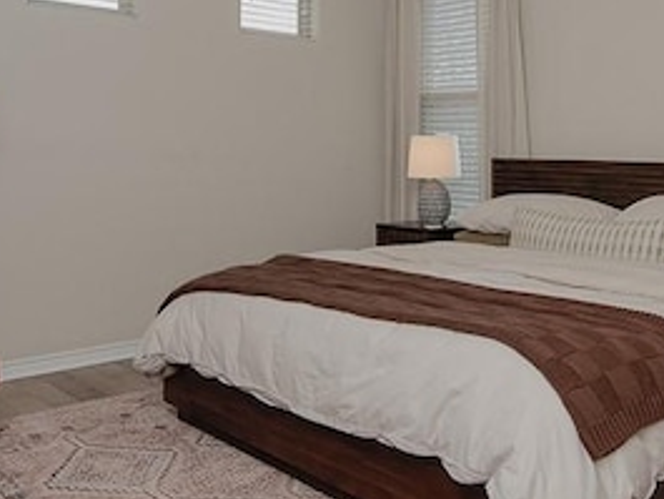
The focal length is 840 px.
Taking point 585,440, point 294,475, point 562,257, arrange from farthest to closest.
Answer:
point 562,257
point 294,475
point 585,440

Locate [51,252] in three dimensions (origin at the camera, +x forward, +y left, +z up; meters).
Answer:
(4.54, 1.48, 0.00)

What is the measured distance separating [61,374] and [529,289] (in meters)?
2.62

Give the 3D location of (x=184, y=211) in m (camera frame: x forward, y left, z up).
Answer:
(5.03, 0.87, 0.24)

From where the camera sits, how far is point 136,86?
474 centimetres

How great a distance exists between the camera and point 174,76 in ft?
16.0

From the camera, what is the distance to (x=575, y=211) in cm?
414

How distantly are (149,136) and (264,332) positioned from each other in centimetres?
217

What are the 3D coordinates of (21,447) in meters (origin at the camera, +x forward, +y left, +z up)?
(3.47, 1.22, -0.77)

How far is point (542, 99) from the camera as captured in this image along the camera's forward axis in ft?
16.2

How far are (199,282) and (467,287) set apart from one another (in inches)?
45.1

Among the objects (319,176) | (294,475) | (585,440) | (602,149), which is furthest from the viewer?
(319,176)

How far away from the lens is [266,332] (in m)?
3.04

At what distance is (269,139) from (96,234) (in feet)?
4.21

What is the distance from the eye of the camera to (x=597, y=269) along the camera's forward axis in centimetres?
337

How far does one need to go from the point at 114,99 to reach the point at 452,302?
263cm

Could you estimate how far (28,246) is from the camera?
175 inches

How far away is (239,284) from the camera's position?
133 inches

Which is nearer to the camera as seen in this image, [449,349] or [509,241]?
[449,349]

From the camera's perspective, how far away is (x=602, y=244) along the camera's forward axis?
148 inches

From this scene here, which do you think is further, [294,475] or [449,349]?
[294,475]

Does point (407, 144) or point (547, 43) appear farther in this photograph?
point (407, 144)

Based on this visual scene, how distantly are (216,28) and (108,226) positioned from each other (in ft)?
4.45
